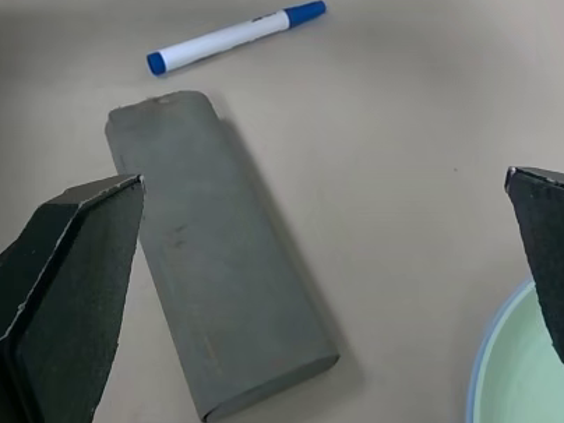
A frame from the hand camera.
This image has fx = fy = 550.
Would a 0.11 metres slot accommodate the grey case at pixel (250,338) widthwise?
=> Yes
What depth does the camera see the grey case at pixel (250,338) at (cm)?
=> Estimated at 22.4 centimetres.
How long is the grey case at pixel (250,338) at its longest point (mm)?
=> My estimate is 158 millimetres.
